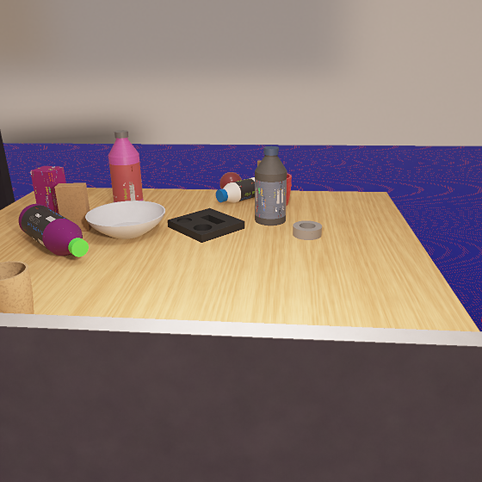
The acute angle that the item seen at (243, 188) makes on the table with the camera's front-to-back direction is 50 deg.
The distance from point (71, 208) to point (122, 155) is 18.1 cm.
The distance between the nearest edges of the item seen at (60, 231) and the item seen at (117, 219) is 2.7 cm.
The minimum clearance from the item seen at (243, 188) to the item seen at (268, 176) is 9.3 cm.
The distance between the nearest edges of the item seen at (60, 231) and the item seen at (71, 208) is 0.8 cm.
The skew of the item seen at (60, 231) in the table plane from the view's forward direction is 43 deg.
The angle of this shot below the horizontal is 23 deg.
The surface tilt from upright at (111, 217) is 49 deg.
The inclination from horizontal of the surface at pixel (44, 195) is 90 deg.
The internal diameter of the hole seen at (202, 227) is 3.7 cm.
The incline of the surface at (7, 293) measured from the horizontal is 88 deg.
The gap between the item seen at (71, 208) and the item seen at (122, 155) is 12.2 cm.
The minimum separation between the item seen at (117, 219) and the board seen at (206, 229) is 1.7 cm.
